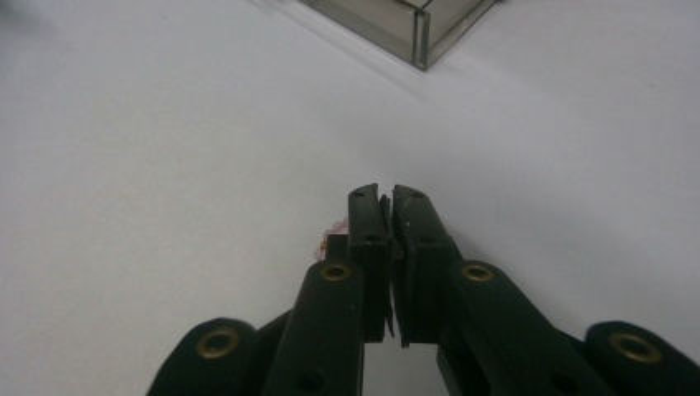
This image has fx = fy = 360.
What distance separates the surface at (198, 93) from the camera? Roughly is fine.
17 cm.

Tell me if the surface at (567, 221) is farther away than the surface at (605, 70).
No.

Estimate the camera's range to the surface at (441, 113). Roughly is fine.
15 cm.

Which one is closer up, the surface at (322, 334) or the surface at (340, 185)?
The surface at (322, 334).

